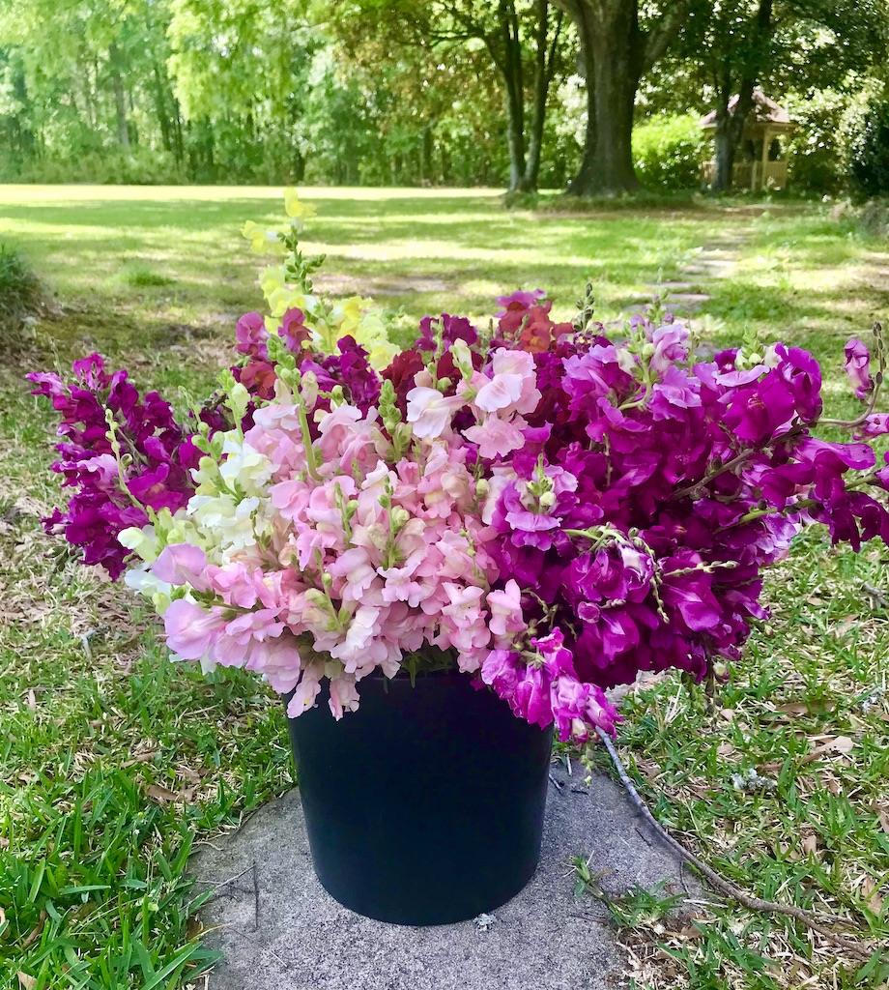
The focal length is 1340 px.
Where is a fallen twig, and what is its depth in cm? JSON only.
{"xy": [724, 881], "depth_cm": 136.8}
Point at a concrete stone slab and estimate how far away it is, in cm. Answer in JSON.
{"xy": [444, 956], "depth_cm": 128.2}
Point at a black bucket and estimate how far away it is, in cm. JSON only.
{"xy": [422, 798], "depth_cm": 124.1}
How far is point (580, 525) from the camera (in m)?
1.06
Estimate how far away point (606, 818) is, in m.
1.47
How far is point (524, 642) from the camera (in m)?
1.08
